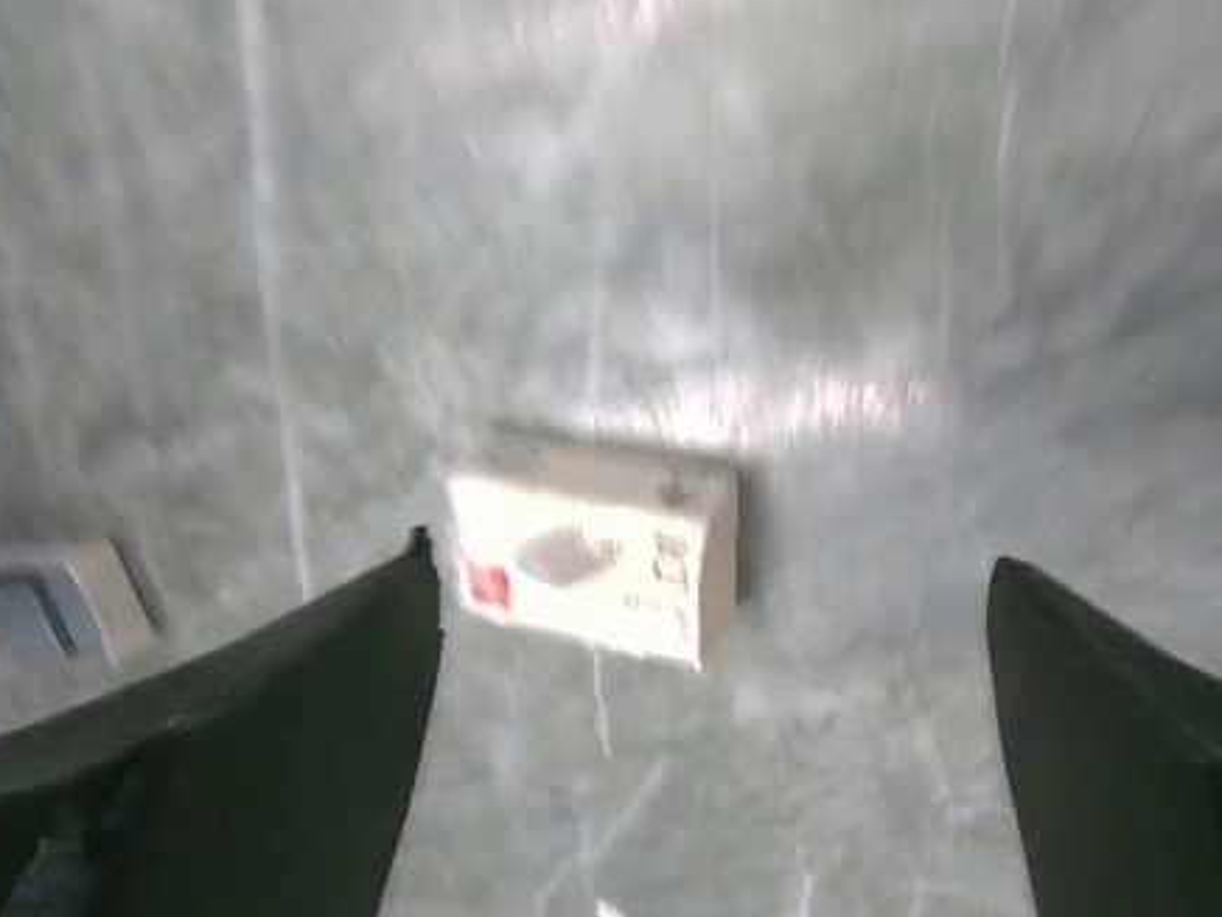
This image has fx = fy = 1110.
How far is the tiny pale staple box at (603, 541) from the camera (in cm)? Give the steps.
Real size ≈ 5.6 cm
Edge pixels: (451, 507), (736, 572)
Apparent size = √((736 − 451)² + (572 − 507)²) = 292 px
Depth = focal length × real size / apparent size = 1110 × 5.6 / 292 = 21.3 cm
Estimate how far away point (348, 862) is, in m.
0.11
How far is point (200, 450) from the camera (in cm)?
25.2
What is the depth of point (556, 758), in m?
0.25
